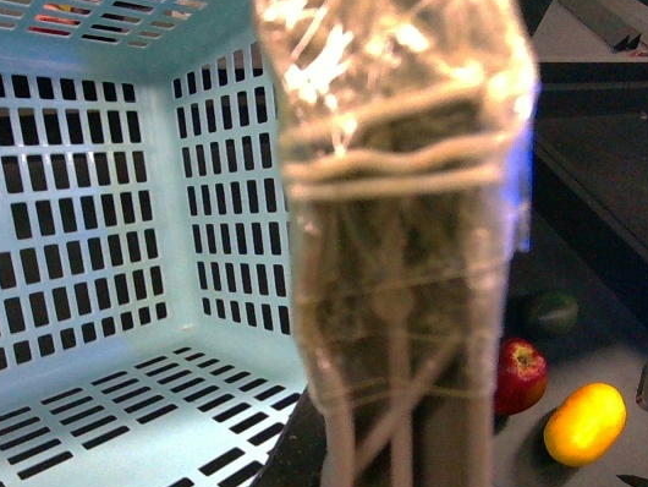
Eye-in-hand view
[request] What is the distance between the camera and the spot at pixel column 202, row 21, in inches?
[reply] 10.7
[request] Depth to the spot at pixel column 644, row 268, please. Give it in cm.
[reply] 79.0
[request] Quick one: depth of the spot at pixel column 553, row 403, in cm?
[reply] 61.9
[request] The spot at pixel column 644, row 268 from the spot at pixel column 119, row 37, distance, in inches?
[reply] 32.4
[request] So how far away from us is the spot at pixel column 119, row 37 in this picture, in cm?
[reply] 29.2
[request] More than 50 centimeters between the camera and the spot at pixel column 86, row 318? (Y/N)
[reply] N
